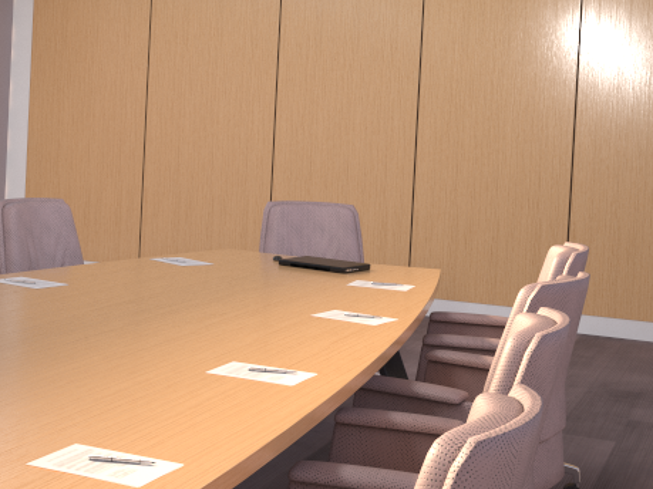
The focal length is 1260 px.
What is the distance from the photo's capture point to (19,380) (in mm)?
2878

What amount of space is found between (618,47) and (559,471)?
5.23 m

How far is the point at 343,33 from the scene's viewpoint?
30.2 ft

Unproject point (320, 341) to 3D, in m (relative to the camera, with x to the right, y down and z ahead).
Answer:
(-0.02, 0.28, 3.63)

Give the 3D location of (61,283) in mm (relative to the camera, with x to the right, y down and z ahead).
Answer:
(-936, 141, 4427)

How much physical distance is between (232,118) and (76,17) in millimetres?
1598

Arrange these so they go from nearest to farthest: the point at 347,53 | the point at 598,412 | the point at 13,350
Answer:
the point at 13,350 < the point at 598,412 < the point at 347,53

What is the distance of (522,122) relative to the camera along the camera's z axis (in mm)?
8851

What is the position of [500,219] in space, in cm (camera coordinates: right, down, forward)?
(120, -18, 896)

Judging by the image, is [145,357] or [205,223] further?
[205,223]

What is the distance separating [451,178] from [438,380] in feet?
15.8

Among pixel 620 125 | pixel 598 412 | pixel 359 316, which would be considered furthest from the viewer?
pixel 620 125

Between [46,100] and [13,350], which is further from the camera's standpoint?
[46,100]

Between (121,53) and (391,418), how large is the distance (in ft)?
22.9

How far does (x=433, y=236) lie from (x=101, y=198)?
269 cm

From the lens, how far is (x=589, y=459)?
5.54 meters

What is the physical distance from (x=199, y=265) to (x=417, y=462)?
6.75 feet

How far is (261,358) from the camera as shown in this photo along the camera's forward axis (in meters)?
3.33

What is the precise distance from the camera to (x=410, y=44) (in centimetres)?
906

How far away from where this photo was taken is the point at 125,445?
2399mm

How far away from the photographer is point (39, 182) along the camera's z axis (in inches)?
399

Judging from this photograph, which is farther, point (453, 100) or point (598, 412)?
point (453, 100)

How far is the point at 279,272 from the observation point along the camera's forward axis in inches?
202
